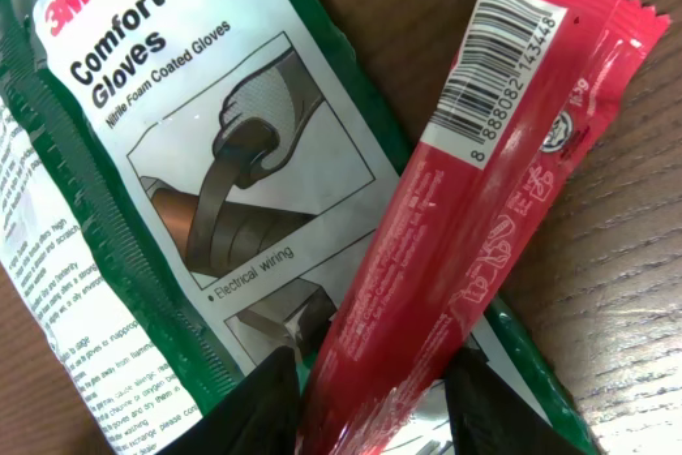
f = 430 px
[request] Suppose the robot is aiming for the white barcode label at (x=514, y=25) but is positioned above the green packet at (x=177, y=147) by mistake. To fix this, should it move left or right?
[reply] right
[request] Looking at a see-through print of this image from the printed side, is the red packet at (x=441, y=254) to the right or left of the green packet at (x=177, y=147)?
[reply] right
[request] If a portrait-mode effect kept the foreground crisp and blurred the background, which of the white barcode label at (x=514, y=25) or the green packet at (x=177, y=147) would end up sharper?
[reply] the white barcode label
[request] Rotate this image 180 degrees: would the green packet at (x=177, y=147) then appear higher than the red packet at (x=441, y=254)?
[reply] no
